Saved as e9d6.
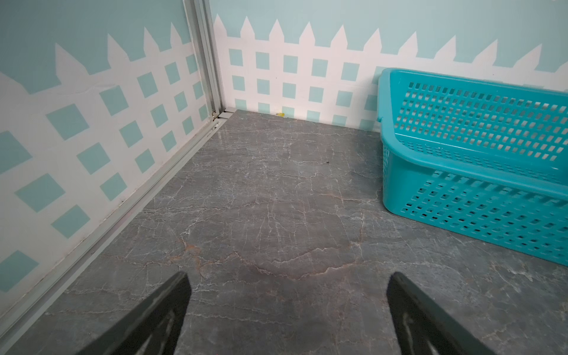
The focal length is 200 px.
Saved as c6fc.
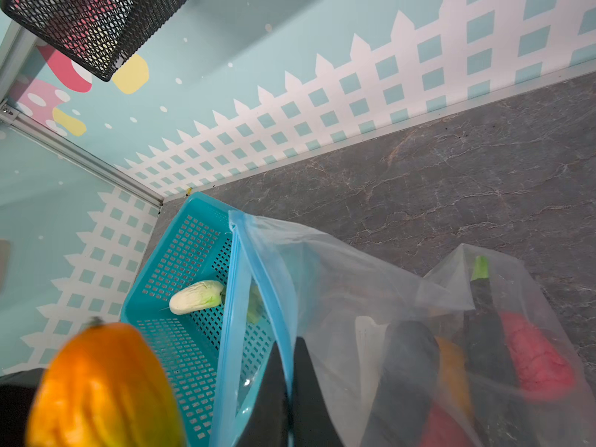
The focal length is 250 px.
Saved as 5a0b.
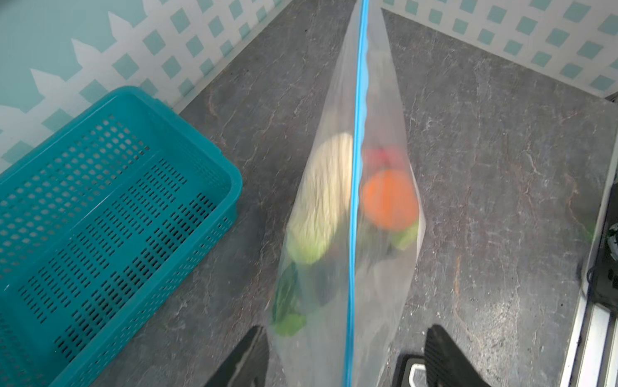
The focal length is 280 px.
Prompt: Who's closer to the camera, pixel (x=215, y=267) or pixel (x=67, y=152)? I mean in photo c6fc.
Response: pixel (x=215, y=267)

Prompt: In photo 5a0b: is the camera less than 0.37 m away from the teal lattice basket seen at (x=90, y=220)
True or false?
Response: false

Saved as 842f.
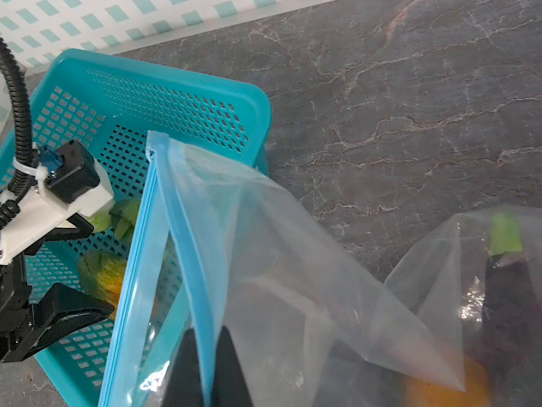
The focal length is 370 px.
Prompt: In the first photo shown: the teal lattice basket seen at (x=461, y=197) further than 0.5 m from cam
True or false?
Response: false

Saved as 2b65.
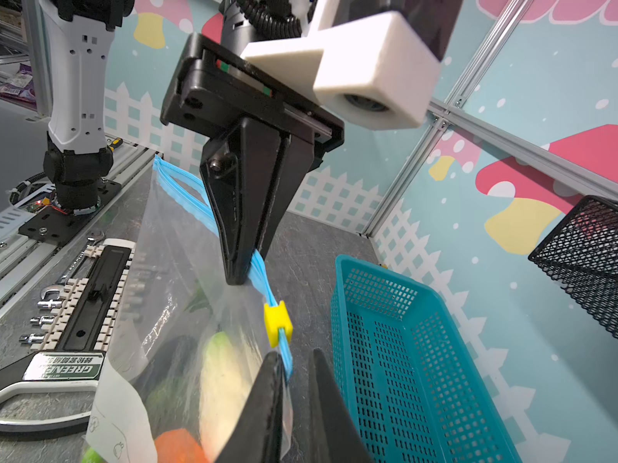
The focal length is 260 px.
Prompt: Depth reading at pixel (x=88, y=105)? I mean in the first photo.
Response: ~0.242 m

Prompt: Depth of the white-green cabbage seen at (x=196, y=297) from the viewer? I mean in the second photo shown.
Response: ~0.467 m

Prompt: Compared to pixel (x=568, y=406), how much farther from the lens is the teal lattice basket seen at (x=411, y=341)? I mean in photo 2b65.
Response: ~0.215 m

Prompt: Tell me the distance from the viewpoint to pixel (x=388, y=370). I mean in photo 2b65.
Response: ~0.530 m

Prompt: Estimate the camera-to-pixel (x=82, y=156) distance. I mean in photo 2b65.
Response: ~0.402 m

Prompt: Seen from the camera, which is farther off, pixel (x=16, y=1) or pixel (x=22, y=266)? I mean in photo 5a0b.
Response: pixel (x=22, y=266)

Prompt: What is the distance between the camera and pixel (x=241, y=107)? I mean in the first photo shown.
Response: ~0.488 m

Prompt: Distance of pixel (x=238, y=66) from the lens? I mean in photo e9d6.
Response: ~0.434 m

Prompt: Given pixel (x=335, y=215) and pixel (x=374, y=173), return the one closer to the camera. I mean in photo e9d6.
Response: pixel (x=335, y=215)

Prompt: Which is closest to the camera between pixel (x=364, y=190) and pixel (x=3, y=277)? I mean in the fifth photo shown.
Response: pixel (x=3, y=277)

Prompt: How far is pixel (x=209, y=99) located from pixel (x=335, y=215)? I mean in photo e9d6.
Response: ~0.382 m

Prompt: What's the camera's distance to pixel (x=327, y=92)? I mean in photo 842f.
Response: ~0.387 m

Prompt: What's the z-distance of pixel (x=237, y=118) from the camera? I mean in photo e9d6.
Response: ~0.418 m

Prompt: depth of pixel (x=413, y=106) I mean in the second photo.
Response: ~0.448 m

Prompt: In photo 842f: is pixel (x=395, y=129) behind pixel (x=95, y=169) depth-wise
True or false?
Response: true

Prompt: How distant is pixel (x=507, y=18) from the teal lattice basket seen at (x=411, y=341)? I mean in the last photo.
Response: ~0.750 m

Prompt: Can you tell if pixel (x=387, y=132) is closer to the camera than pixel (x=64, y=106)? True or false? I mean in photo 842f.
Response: true

